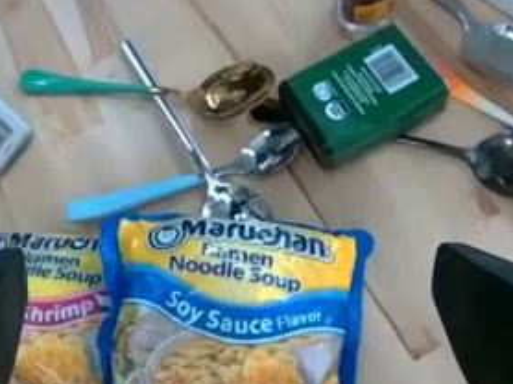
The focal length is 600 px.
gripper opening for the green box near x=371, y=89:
8 cm.
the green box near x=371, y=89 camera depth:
35 cm.
